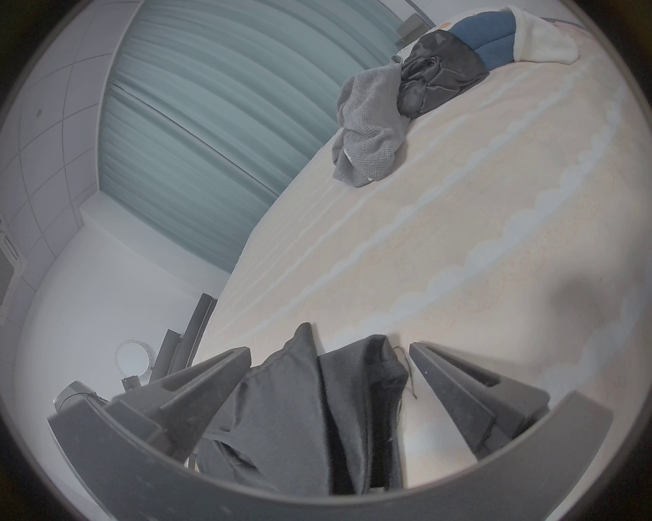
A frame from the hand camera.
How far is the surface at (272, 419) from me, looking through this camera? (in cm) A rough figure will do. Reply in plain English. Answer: The distance from the camera to the surface at (272, 419) is 13 centimetres.
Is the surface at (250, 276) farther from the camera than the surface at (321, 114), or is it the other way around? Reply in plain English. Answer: Between the surface at (250, 276) and the surface at (321, 114), the more distant from the lens is the surface at (321, 114).
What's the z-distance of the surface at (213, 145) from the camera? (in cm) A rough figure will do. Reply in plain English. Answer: The distance between the lens and the surface at (213, 145) is 119 centimetres.
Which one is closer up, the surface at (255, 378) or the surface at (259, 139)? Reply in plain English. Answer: Depth-wise, of the surface at (255, 378) and the surface at (259, 139), the nearer is the surface at (255, 378).
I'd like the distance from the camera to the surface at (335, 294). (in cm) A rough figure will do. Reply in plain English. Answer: The surface at (335, 294) appears at a camera distance of 17 centimetres.
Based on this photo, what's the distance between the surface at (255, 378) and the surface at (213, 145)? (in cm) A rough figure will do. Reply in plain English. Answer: The segment joining the surface at (255, 378) and the surface at (213, 145) has a length of 174 centimetres.
